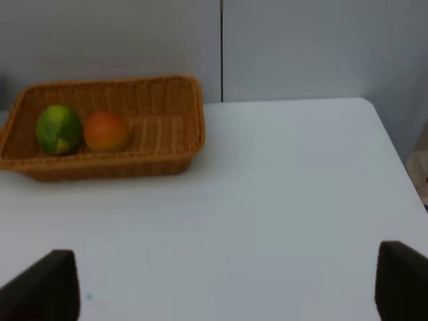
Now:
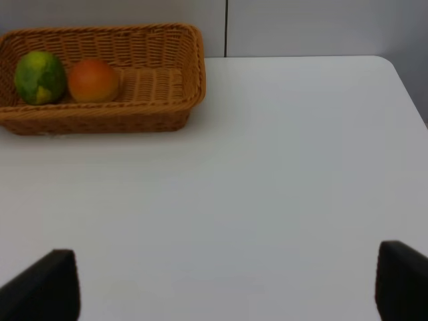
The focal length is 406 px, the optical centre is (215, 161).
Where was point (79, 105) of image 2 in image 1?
[95, 156]
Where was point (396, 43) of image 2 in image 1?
[377, 86]
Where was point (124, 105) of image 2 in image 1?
[134, 155]
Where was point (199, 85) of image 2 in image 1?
[199, 134]
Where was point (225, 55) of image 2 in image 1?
[222, 100]
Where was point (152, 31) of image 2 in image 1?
[157, 83]
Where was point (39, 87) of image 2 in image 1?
[59, 139]
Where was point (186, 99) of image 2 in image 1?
[188, 148]
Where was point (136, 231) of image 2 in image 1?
[146, 268]
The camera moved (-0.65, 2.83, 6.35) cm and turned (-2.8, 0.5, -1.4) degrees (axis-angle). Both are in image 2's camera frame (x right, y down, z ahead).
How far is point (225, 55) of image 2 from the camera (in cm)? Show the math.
Same point in image 1: (222, 100)
Lens distortion: small
With the camera's turn undone = (222, 100) rotated by (2.8, -0.5, 1.4) degrees = (220, 80)
Shift in y = 80 - 55 = 25 px
Pixels from centre = 80 - 161 = -81 px
Depth = (focal length * move down - pixels from centre * move ahead) / shift = (406 * 2.83 - (-81) * 6.35) / 25 = (1148.98 - (-514.35)) / 25 = 1663.33 / 25 = 66.5 cm
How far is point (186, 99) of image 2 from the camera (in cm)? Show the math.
Same point in image 1: (188, 148)
Lens distortion: small
With the camera's turn undone = (188, 148) rotated by (2.8, -0.5, 1.4) degrees = (185, 127)
Shift in y = 127 - 99 = 28 px
Pixels from centre = 127 - 161 = -34 px
Depth = (focal length * move down - pixels from centre * move ahead) / shift = (406 * 2.83 - (-34) * 6.35) / 28 = (1148.98 - (-215.9)) / 28 = 1364.88 / 28 = 48.7 cm
